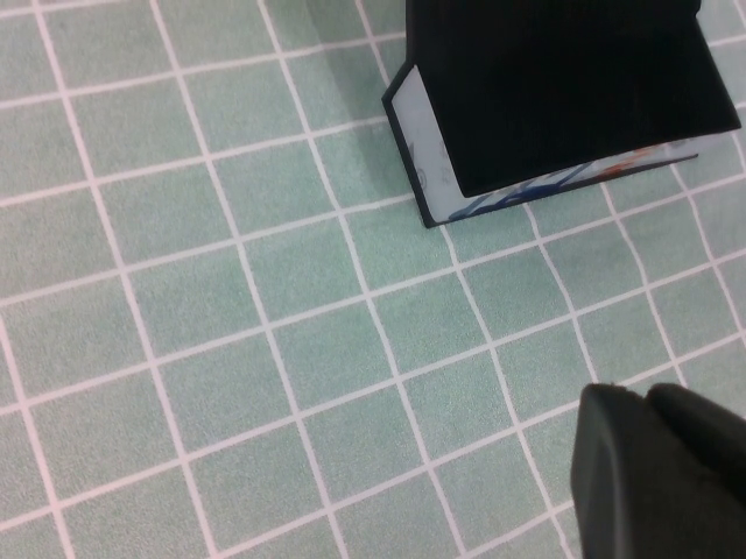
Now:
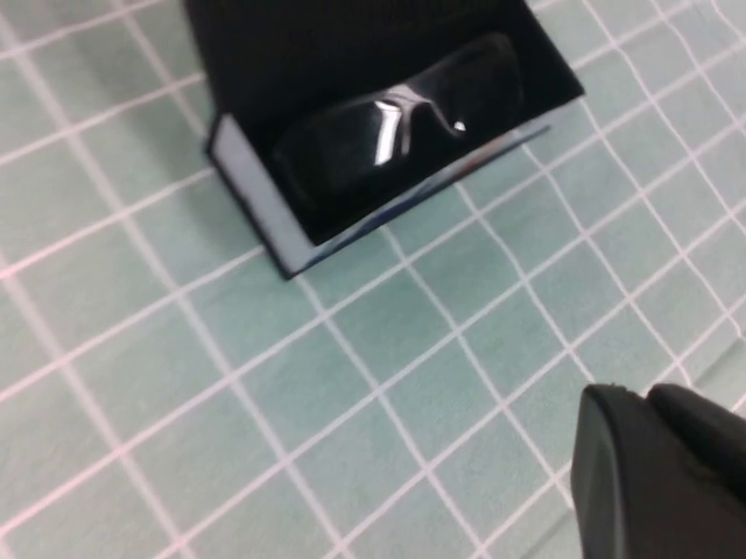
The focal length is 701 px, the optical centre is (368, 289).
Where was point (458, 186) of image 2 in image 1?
[603, 187]
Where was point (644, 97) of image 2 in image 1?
out of view
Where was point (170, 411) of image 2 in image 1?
[312, 308]
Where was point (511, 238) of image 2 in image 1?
[642, 246]
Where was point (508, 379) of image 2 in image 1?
[611, 371]
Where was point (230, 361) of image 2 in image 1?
[369, 281]
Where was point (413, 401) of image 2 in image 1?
[519, 363]
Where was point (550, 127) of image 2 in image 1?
[700, 155]
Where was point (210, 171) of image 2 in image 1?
[386, 119]
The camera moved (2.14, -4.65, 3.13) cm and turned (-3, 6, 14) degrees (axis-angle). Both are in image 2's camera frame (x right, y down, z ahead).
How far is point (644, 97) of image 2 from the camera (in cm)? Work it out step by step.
Same point in image 1: out of view, so can't triangulate
Depth by eye ≈ 41.7 cm
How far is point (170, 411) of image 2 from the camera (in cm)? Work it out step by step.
Same point in image 1: (312, 308)
Lens distortion: small
Without the rotation = (312, 308) rotated by (3, -6, -14) degrees = (240, 294)
Shift in y = 294 − 411 = -117 px
Pixels from centre = 294 − 289 = 5 px
Depth = (focal length × move down − pixels from centre × move ahead) / shift = (701 × (-4.65) − 5 × 3.13) / (-117) = (-3259.65 − 15.65) / (-117) = -3275.3 / (-117) = 28.0 cm
